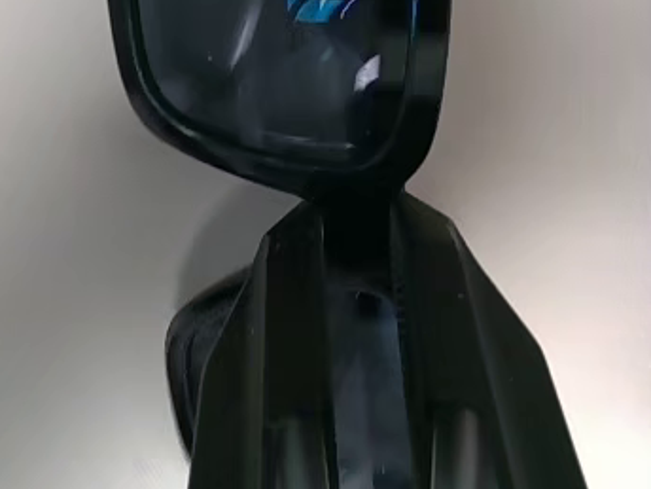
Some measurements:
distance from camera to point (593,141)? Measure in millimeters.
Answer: 165 mm
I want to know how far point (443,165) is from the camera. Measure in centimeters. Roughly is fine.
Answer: 16 cm
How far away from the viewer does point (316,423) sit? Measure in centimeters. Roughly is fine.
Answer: 8 cm
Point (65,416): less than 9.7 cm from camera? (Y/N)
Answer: N
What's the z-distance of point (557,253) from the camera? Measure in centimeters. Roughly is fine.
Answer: 17 cm
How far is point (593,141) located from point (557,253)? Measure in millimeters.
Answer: 26 mm
